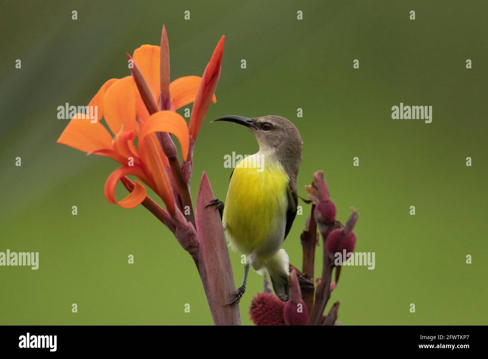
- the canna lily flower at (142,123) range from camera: 32.5 centimetres
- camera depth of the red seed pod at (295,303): 29.9 centimetres
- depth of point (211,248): 31.5 centimetres
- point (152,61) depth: 32.8 centimetres
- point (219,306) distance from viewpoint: 31.1 centimetres
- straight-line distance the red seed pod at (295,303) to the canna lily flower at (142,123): 10.4 centimetres
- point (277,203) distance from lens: 46.3 centimetres
